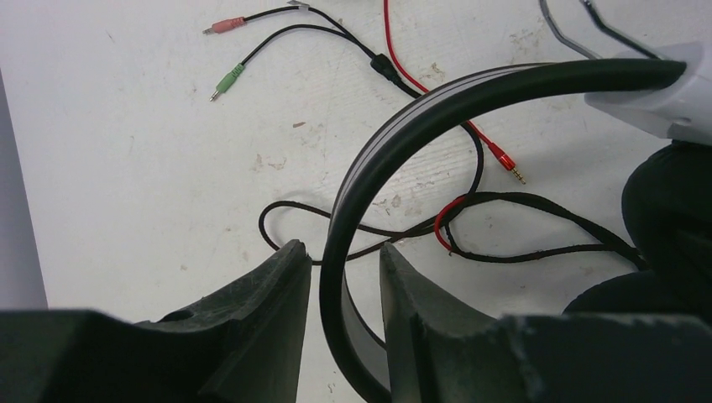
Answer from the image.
Between the point at (543,311) and the point at (466,291), what's the distance in centimeters? roughly 5.6 centimetres
Between the point at (263,301) and the point at (672,375), what's the distance in centimeters? roughly 7.2 centimetres
Between the point at (484,252) and the point at (389,108), what's the distance in centimeters? roughly 13.7 centimetres
I need to know which is nearer the camera, the point at (263,301) or the point at (543,311). the point at (263,301)
Of the point at (672,375) and the point at (466,291), which has the smaller depth? the point at (672,375)
Estimate how far from the lens the point at (72,272) is. Use centimeters. roughly 43.5 centimetres
At what distance from the camera does the point at (389,108) appear in centimeters? roughly 29.9 centimetres
Distance of the point at (484,252) from the lens in centimeters? roughly 27.9 centimetres
